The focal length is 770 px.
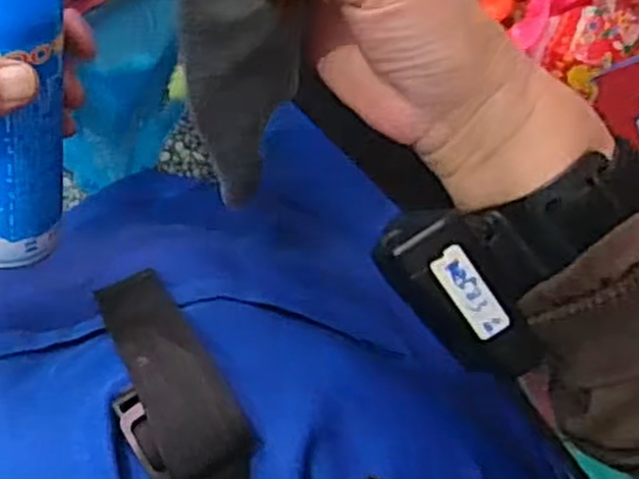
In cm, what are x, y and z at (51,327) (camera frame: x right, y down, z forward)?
(-12.3, 4.2, 34.1)

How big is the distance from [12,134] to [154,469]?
136 mm

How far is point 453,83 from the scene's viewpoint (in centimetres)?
30.5

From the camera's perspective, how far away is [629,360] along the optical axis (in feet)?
1.020

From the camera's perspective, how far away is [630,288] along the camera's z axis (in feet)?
0.996

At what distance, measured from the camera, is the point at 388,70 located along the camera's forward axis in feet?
1.008

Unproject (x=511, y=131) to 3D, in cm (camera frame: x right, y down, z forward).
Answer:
(6.7, -4.1, 31.1)

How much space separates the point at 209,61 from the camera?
31.4cm

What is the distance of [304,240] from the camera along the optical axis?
466 mm

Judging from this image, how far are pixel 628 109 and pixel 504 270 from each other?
245 millimetres

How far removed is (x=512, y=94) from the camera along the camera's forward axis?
30.8 centimetres

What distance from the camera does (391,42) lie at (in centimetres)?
29.7

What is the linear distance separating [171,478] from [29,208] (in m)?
0.128

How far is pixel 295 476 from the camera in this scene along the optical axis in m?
0.276

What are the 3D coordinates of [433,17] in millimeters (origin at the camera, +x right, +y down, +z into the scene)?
(38, -81, 292)

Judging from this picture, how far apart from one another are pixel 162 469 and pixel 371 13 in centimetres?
17.8

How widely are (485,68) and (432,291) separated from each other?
0.085 meters

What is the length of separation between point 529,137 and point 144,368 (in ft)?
0.543
